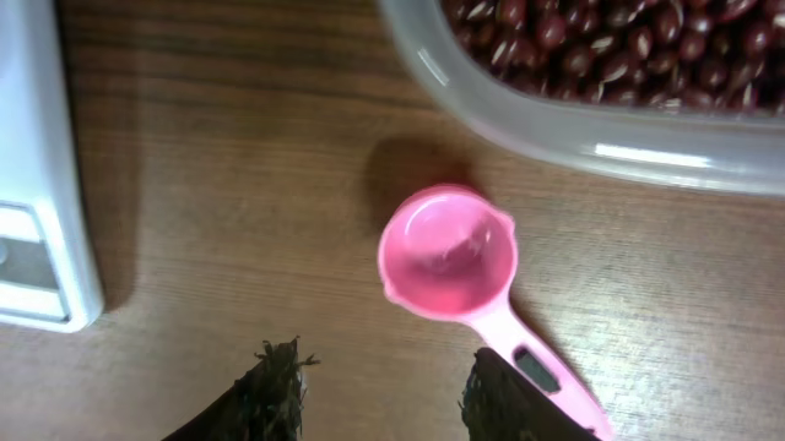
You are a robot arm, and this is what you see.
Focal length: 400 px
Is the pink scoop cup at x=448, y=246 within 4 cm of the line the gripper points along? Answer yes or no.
yes

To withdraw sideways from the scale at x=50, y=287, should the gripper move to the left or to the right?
right

